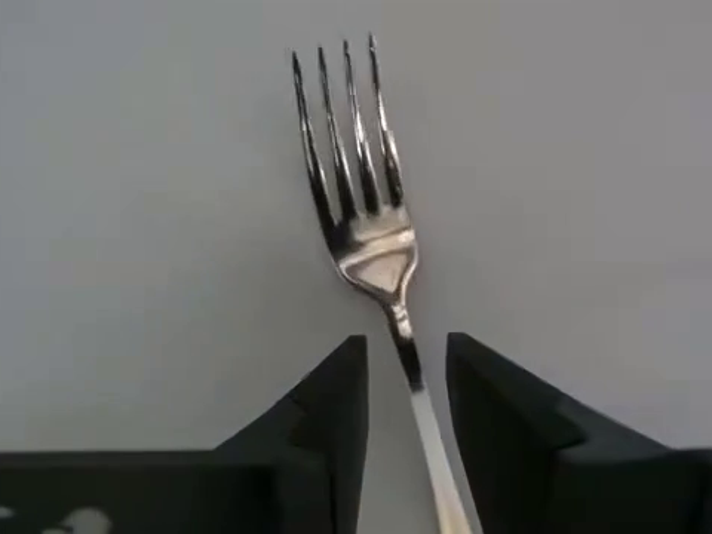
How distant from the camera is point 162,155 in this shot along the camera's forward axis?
100 millimetres

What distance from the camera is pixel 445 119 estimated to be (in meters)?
0.108

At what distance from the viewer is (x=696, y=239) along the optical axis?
0.126 metres

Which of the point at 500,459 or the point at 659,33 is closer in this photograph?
the point at 500,459

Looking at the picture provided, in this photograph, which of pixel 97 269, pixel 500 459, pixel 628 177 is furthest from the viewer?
pixel 628 177

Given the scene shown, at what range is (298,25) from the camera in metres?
0.105

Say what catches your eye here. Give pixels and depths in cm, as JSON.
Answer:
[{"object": "fork", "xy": [378, 255], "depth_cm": 10.6}]

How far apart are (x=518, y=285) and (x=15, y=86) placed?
118 mm

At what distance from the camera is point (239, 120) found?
3.98 inches

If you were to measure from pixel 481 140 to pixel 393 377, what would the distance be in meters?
0.058

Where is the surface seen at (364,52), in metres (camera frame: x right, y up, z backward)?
(0.002, 0.046, -0.104)

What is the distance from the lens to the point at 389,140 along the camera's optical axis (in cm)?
10.6

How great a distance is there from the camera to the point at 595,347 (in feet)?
0.406

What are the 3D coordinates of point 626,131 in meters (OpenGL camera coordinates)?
(0.069, 0.034, -0.120)

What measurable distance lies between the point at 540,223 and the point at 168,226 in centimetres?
8.6

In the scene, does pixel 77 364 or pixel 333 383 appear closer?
pixel 333 383

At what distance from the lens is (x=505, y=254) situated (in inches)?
4.50

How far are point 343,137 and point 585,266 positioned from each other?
0.069 meters
